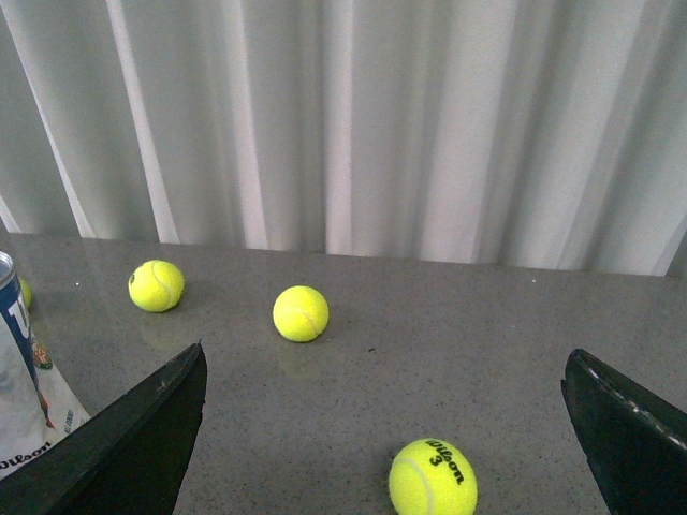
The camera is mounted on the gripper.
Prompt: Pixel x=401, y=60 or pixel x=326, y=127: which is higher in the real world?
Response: Pixel x=401, y=60 is higher.

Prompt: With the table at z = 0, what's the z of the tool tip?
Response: The drop is 28 centimeters.

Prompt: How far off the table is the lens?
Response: It's 35 centimeters up.

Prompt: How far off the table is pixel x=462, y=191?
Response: It's 12 centimeters up.

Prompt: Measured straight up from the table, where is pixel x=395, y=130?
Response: It's 21 centimeters up.

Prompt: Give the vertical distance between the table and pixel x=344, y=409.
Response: Its height is 0 centimeters.

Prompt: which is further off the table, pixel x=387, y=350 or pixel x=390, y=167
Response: Pixel x=390, y=167 is higher.

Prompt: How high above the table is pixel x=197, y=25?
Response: It's 34 centimeters up.

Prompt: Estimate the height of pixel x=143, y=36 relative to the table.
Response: Its height is 32 centimeters.

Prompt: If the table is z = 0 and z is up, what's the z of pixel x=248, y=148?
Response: It's 17 centimeters up.

